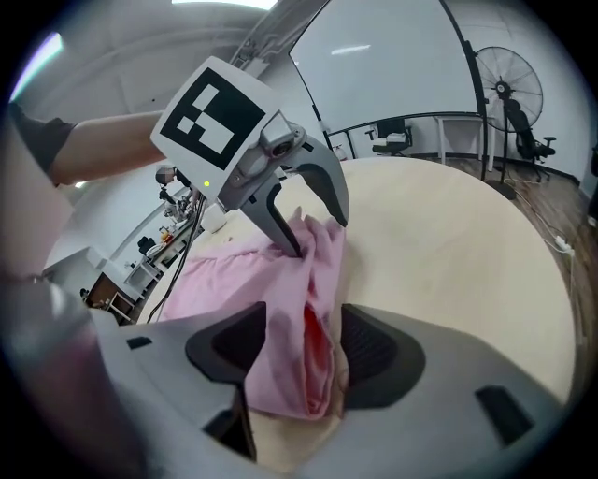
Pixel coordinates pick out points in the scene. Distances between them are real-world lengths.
Input: Checking: how far is the spot at [393, 188] from the spot at [416, 268]?
Output: Around 188 millimetres.
Input: Estimate the distance from the camera to the spot at [351, 145].
Output: I'd estimate 2378 millimetres.
Input: Now find how far the spot at [185, 305] is from the spot at [391, 125].
Output: Around 2616 millimetres.
Input: the depth at the spot at [393, 188]?
Output: I'd estimate 241 millimetres.
Input: For my depth test, please say which of the spot at [391, 152] and the spot at [416, 268] is the farther object.
Output: The spot at [391, 152] is more distant.
